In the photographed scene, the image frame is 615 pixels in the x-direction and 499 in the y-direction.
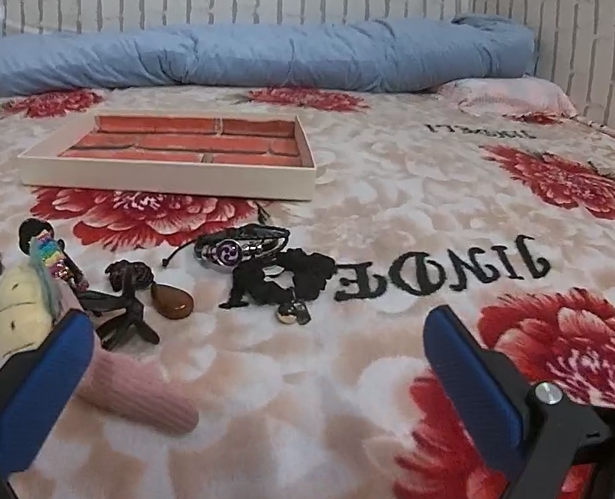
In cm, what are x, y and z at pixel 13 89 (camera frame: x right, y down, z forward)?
(-75.6, -39.3, 76.7)

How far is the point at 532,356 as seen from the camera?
215 mm

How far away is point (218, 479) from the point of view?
0.144 meters

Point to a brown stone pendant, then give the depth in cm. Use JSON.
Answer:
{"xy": [175, 302], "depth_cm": 24.4}

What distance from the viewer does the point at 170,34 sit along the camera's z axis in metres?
0.891

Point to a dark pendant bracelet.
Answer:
[240, 249]

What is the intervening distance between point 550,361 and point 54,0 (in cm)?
159.8

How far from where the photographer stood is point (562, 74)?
0.924 metres

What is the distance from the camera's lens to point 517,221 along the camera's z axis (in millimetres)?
386

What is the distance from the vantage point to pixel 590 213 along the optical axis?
0.424 m

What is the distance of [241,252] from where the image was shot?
0.281 meters

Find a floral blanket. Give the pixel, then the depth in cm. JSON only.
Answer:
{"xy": [547, 349], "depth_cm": 22.0}

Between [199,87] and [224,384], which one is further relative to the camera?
[199,87]

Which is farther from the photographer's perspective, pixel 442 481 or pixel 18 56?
pixel 18 56

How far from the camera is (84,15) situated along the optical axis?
105.6 centimetres

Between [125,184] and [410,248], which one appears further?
[125,184]

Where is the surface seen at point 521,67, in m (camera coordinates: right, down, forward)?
(0.644, -0.495, 0.954)

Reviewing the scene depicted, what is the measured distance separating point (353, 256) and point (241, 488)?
21.0cm

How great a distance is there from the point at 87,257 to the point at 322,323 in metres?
0.185

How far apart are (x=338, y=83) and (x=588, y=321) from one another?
0.855 m
